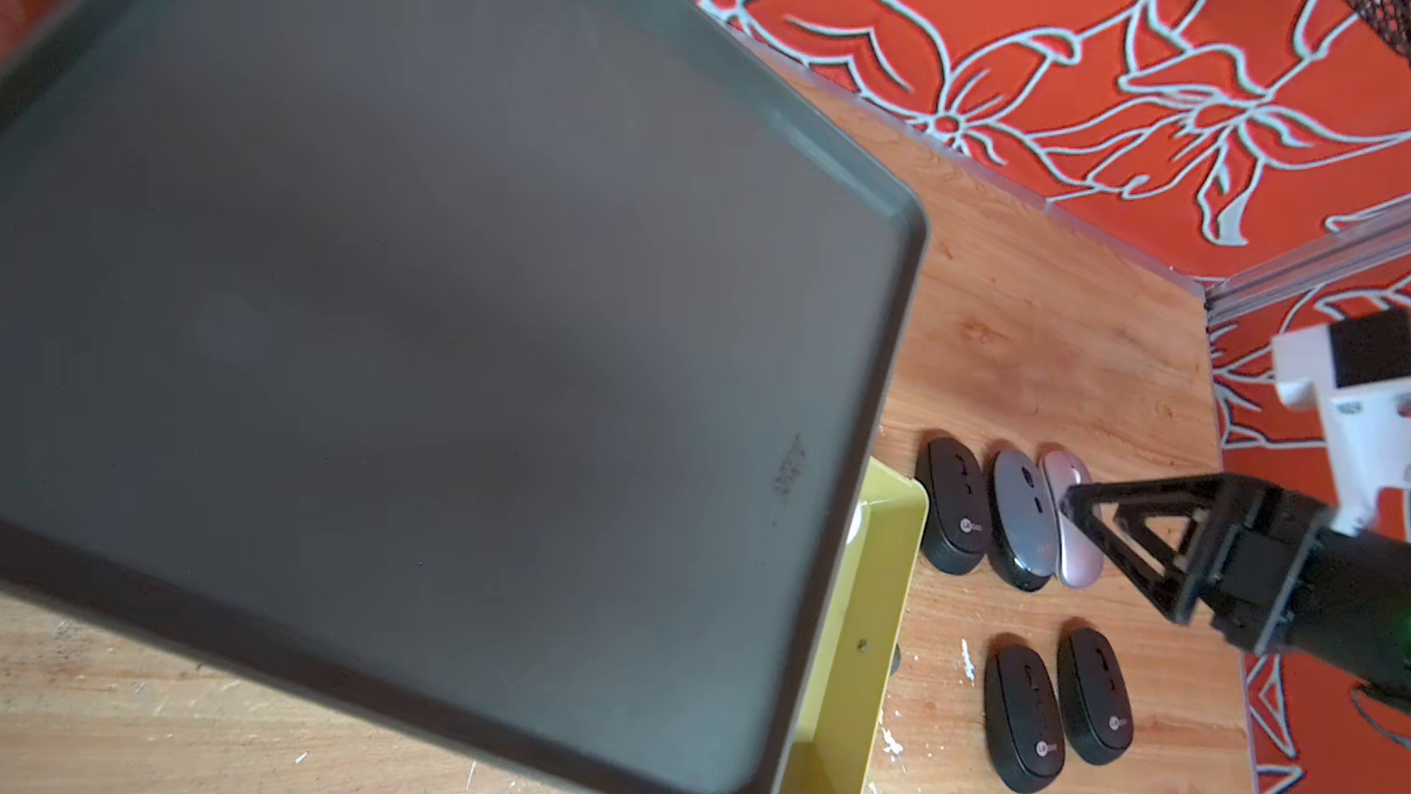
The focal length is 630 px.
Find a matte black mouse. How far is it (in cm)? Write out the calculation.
Location: (955, 534)
Edges: (949, 437), (959, 574)
Size in the image = √((959 − 949)² + (574 − 437)²) = 137 px
True size ≈ 9.8 cm
Depth = focal length × true size ÷ size in the image = 630 × 9.8 ÷ 137 = 45.1 cm
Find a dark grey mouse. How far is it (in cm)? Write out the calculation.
Location: (1024, 541)
Edges: (1022, 589), (1025, 454)
Size in the image = √((1025 − 1022)² + (589 − 454)²) = 135 px
True size ≈ 10.4 cm
Depth = focal length × true size ÷ size in the image = 630 × 10.4 ÷ 135 = 48.5 cm
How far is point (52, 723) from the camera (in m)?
0.25
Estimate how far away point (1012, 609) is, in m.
0.51
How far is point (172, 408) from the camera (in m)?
0.12
